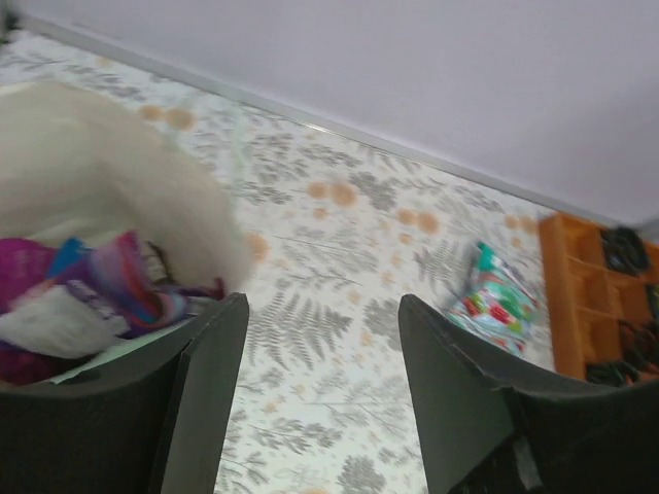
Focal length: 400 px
Question: How far is the point at (644, 162) to the point at (144, 170)? Report lengths in cm. Format: JSON
Answer: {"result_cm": 76.9}

Question: Camera distance of the point at (125, 280)? Report lengths in cm. Format: JSON
Answer: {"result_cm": 26.4}

Question: i need the depth for the point at (336, 150)
Report lengths in cm. Format: JSON
Answer: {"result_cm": 64.2}

Question: between the point at (114, 109) and the point at (144, 170) which is further from camera
Format: JSON
Answer: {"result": "point at (144, 170)"}

Question: I need the actual distance from the point at (114, 109) to the point at (24, 97), not the on-screen one. Report lengths in cm. Format: JSON
Answer: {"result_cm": 5.3}

Question: From the point at (125, 280), how far is the point at (265, 35)? Report lengths in cm. Format: JSON
Answer: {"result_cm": 42.5}

